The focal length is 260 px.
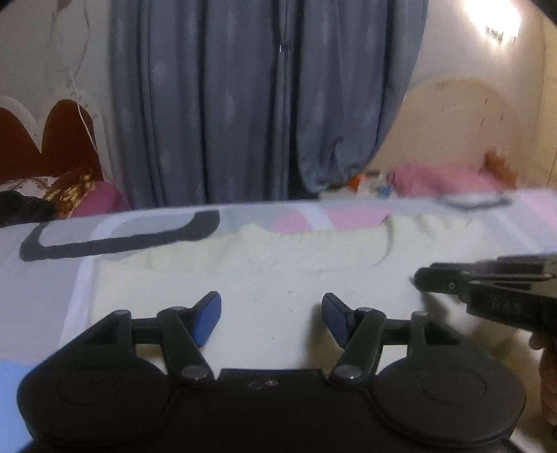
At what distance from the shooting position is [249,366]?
0.458ft

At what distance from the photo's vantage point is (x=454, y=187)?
1.081 meters

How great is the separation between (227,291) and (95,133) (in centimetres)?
112.5

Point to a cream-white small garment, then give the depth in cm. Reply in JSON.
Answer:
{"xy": [265, 279], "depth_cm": 19.7}

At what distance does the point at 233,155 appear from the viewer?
106.7 centimetres

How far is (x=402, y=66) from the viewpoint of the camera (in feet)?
2.818

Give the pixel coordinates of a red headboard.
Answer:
(49, 139)

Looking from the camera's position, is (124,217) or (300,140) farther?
(300,140)

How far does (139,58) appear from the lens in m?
0.716

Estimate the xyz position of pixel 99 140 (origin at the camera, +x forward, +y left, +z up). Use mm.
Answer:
(893, 765, 431)

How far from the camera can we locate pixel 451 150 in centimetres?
126.2

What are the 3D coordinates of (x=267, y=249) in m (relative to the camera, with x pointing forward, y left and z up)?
(0.226, 0.005, -0.010)

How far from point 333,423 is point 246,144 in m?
1.130

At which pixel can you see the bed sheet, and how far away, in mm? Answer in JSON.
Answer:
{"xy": [146, 230], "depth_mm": 242}

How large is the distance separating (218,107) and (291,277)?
939 mm

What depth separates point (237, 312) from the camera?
0.563 ft

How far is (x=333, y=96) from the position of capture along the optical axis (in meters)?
0.949

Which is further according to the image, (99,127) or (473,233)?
(99,127)

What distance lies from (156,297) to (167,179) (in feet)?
3.139

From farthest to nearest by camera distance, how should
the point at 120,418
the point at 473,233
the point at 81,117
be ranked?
the point at 81,117 > the point at 473,233 > the point at 120,418
